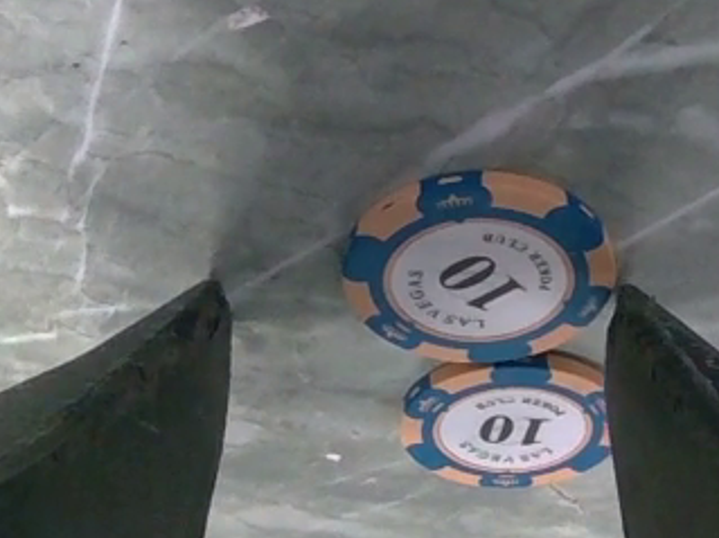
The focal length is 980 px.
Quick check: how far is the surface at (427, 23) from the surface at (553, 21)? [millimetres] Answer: 15
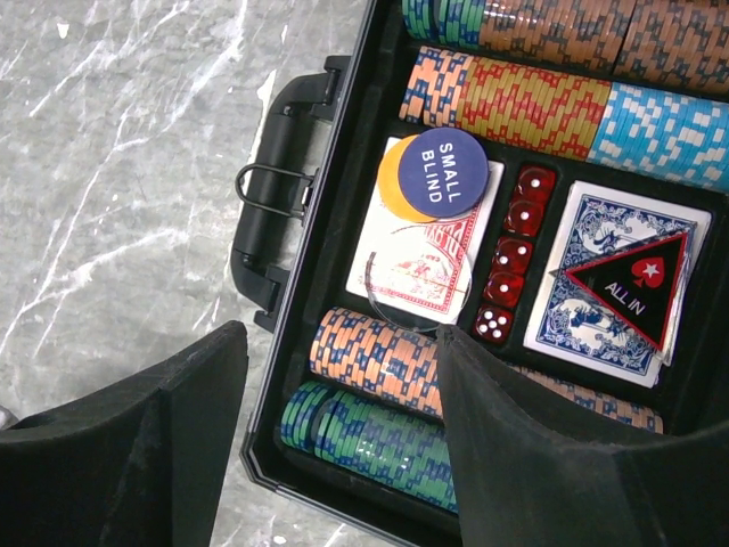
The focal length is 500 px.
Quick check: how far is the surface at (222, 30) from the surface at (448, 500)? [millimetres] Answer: 324
